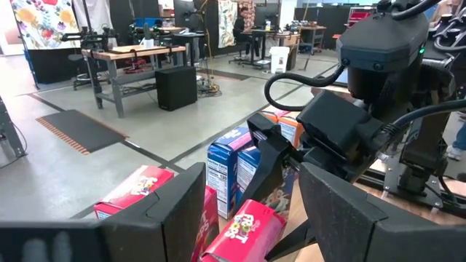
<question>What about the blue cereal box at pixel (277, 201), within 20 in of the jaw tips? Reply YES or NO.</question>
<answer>YES</answer>
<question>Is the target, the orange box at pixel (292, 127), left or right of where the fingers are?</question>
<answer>right</answer>
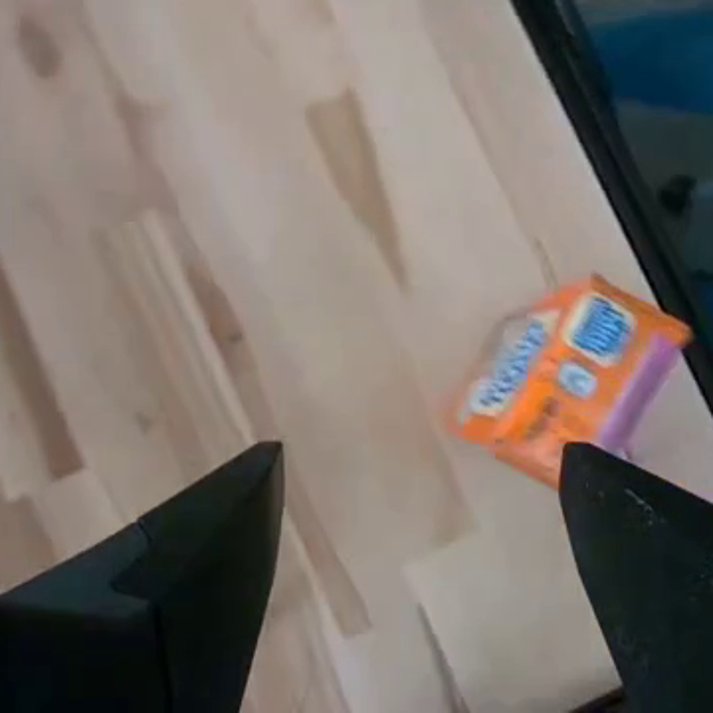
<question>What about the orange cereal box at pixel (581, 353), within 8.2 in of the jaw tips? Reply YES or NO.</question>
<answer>YES</answer>
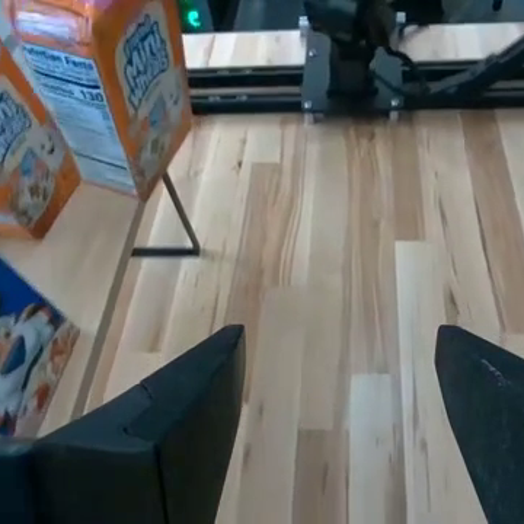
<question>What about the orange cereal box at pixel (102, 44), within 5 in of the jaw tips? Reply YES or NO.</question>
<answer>NO</answer>
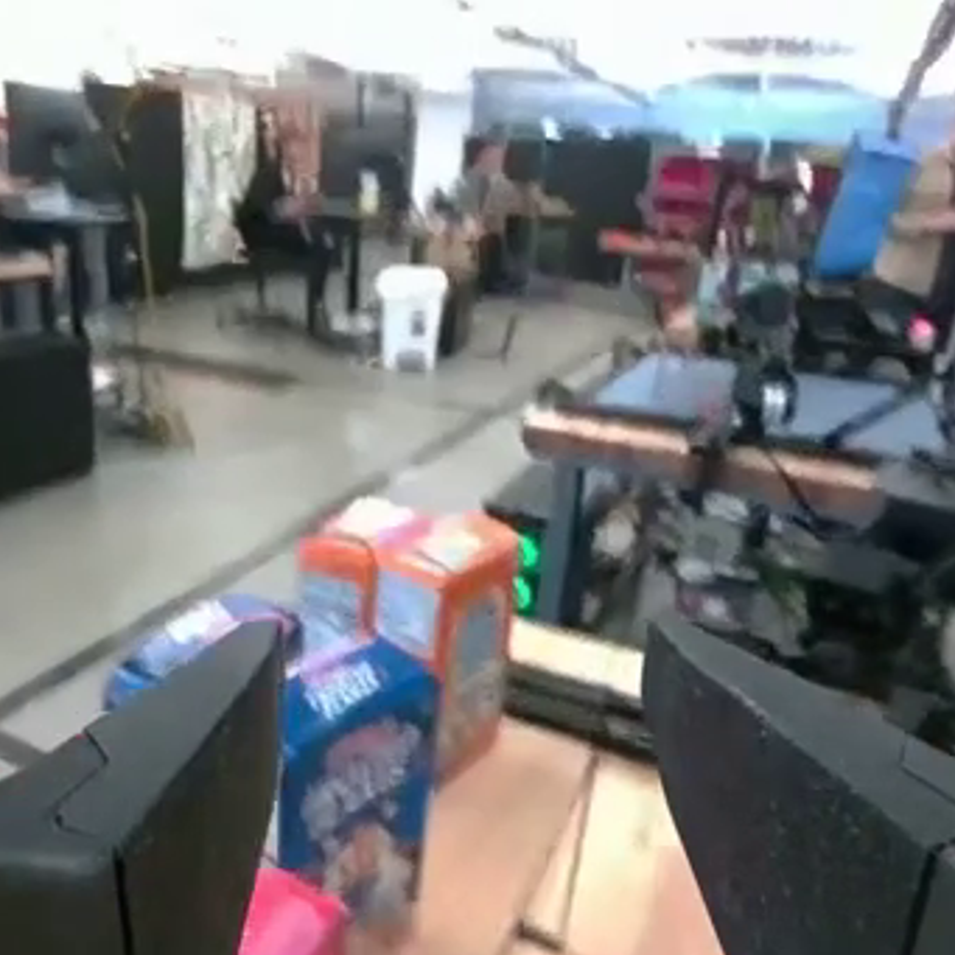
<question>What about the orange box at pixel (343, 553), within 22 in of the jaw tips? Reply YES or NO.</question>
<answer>YES</answer>
